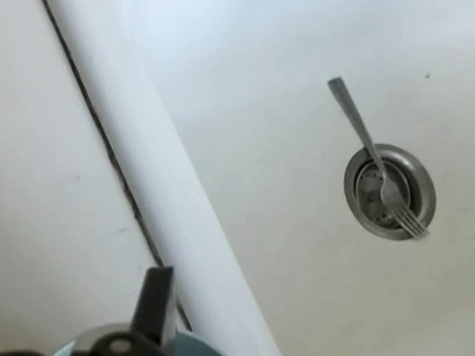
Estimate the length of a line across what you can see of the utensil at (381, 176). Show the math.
Real size ≈ 20.2 cm
Edges: (328, 81), (417, 239)
Size in pixels = √((417 − 328)² + (239 − 81)²) = 181 px
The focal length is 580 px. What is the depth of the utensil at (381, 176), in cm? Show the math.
Distance from the camera = focal length × real size ÷ size in pixels = 580 × 20.2 ÷ 181 = 64.7 cm
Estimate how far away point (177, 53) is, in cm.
51.7
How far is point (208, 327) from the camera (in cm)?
34.0
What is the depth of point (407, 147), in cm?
66.4
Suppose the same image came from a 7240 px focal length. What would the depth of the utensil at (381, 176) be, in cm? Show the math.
Distance from the camera = focal length × real size ÷ size in pixels = 7240 × 20.2 ÷ 181 = 808.0 cm
